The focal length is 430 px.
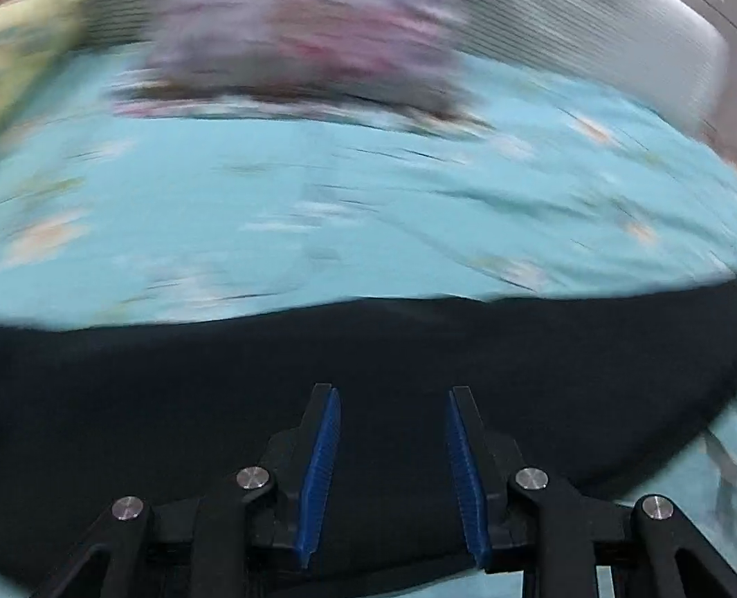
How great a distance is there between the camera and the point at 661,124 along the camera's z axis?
0.651m

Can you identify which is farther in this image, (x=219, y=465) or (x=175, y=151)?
(x=175, y=151)

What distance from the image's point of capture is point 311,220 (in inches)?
12.70

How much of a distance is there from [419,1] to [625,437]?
504 millimetres

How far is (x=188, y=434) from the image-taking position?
0.597ft

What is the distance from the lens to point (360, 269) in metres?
0.299

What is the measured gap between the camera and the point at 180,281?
0.847ft

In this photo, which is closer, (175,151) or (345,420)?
(345,420)

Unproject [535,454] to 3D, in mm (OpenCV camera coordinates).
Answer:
(89, 85, 207)

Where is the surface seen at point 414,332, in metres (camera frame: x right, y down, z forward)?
(0.027, 0.019, 0.245)

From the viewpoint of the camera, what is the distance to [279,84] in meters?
0.428

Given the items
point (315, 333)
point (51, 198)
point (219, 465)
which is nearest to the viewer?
point (219, 465)

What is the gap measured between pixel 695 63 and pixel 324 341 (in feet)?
3.325

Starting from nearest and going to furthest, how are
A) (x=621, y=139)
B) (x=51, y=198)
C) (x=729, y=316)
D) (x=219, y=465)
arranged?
(x=219, y=465) → (x=51, y=198) → (x=729, y=316) → (x=621, y=139)

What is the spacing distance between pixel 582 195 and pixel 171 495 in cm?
47.7

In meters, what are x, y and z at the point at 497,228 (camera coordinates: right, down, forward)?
(0.116, -0.064, 0.370)

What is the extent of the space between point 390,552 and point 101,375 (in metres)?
0.166

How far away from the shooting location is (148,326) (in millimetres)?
219

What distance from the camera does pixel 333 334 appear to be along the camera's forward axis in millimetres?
234

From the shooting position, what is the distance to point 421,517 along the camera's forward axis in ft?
0.604

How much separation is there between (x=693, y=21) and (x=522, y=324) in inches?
37.13

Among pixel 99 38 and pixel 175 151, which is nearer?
pixel 175 151

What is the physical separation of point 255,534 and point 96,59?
59.8cm
